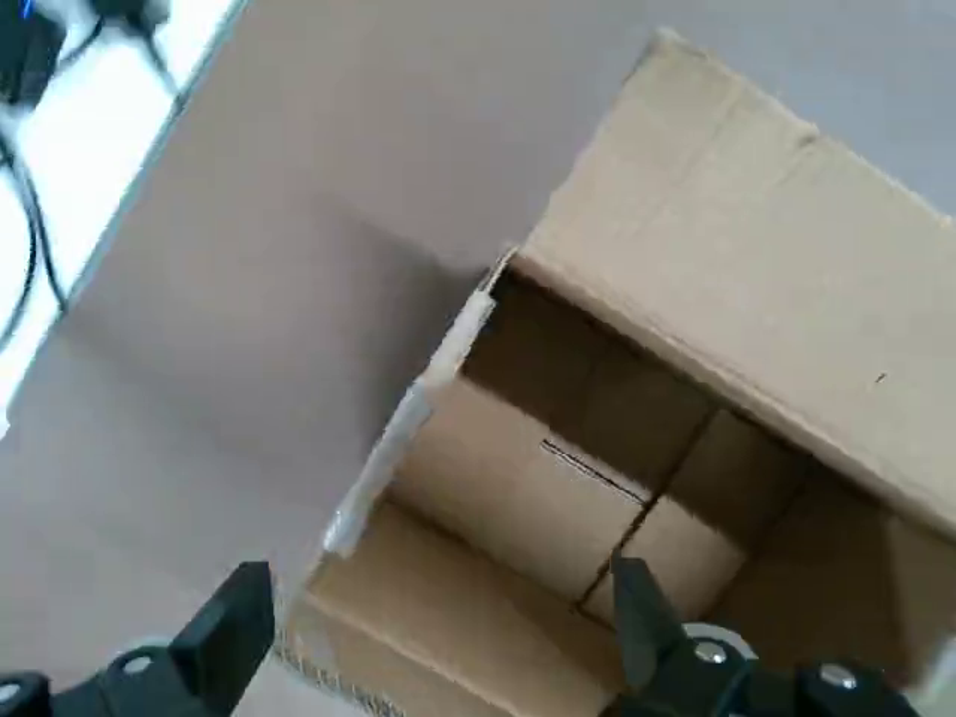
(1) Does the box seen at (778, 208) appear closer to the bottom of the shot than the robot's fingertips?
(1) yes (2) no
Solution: (2)
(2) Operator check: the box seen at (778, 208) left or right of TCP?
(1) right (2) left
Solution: (1)
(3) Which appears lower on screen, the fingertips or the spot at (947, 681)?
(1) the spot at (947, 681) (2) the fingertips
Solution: (1)
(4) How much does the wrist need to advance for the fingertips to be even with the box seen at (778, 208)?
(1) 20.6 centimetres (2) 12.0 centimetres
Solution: (2)
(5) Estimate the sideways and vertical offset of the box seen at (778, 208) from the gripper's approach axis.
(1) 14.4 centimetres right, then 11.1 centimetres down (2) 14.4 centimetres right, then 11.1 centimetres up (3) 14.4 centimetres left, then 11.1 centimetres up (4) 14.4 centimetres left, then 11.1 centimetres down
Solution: (2)
